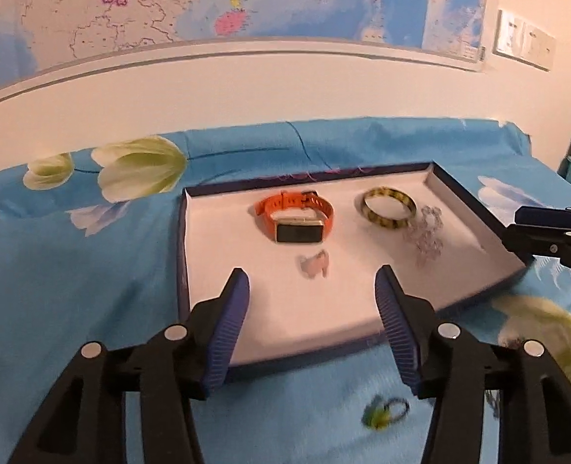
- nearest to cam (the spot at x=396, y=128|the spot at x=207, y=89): The spot at x=207, y=89.
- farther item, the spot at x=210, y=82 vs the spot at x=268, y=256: The spot at x=210, y=82.
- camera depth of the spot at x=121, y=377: 0.07 metres.
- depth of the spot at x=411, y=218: 0.29 metres.
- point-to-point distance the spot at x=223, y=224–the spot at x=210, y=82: 0.17 metres.
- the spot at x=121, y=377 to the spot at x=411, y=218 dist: 0.29 metres.
